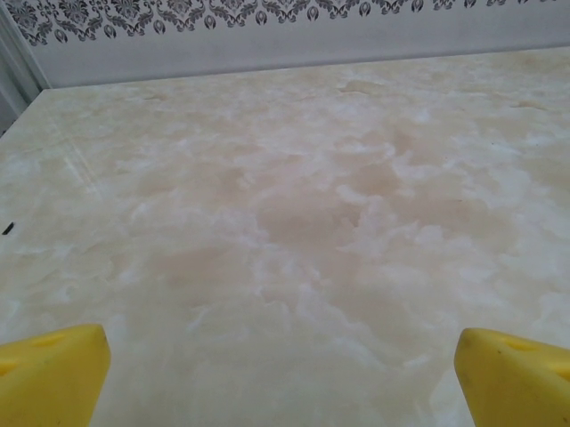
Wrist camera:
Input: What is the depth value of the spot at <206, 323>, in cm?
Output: It's 19.6 cm away.
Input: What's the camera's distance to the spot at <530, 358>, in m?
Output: Somewhere near 0.072 m.
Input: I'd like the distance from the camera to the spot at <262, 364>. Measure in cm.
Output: Approximately 17.9 cm.
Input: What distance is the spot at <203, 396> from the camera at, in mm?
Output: Roughly 171 mm from the viewpoint.
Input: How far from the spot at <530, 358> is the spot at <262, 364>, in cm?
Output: It comes to 13.1 cm.
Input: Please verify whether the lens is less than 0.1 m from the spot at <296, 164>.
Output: no
